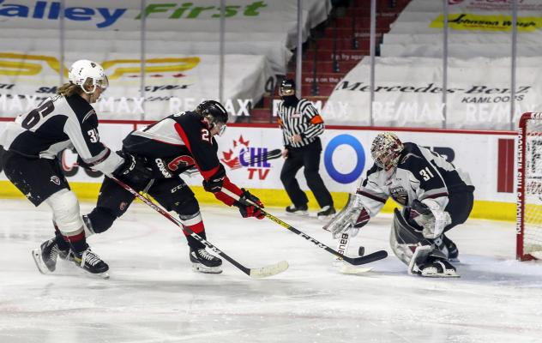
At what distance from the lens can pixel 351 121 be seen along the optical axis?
16891 mm

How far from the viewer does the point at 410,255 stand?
34.1ft

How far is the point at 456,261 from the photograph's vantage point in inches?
446

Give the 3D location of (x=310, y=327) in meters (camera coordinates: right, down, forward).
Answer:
(0.15, 0.61, 7.89)

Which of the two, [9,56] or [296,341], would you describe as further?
[9,56]

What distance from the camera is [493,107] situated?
16562mm

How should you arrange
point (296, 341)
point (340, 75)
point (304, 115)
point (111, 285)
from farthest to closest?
point (340, 75), point (304, 115), point (111, 285), point (296, 341)

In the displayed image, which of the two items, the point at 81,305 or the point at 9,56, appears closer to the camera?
the point at 81,305

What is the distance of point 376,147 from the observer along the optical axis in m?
9.89

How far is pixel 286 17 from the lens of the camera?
20953 mm

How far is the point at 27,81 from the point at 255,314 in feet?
37.6

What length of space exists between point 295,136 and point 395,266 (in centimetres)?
451

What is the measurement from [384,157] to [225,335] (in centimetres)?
249

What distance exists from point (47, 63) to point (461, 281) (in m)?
10.5

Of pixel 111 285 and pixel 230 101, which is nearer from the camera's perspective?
pixel 111 285

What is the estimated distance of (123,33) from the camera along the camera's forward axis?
21.2 m

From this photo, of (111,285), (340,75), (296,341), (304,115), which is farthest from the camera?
(340,75)

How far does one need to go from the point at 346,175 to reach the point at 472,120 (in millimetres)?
1121

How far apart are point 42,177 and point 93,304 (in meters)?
1.09

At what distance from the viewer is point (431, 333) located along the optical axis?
7828 mm

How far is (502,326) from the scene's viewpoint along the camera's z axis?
26.7 ft

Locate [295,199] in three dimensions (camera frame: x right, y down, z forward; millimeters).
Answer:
(188, 214, 15625)

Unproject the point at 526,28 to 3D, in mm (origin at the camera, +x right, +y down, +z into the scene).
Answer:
(2473, -1384, 19719)
